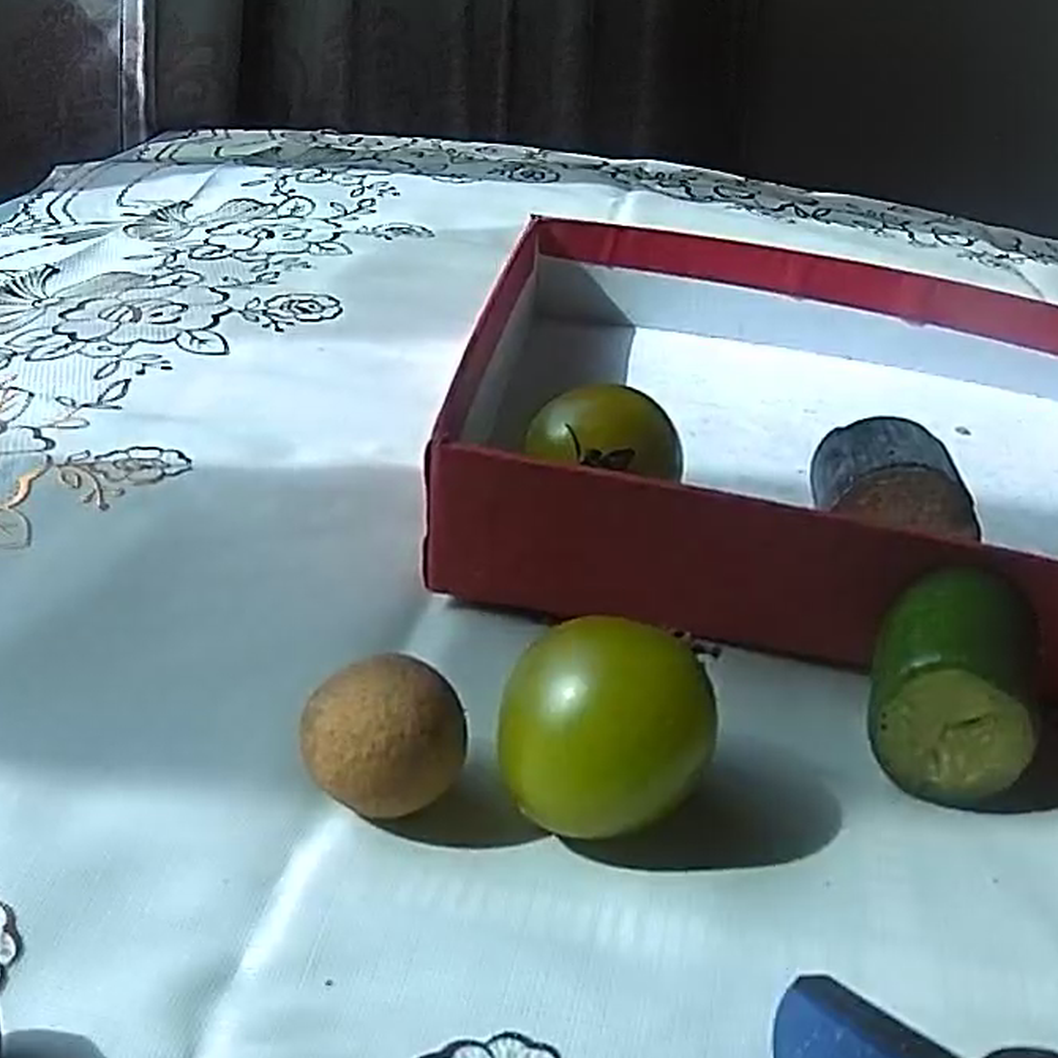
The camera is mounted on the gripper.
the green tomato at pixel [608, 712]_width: 3.3 centimeters
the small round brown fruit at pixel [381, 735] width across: 2.5 centimeters
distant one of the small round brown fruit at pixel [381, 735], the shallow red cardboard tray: the shallow red cardboard tray
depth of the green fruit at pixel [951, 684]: 18.0 centimeters
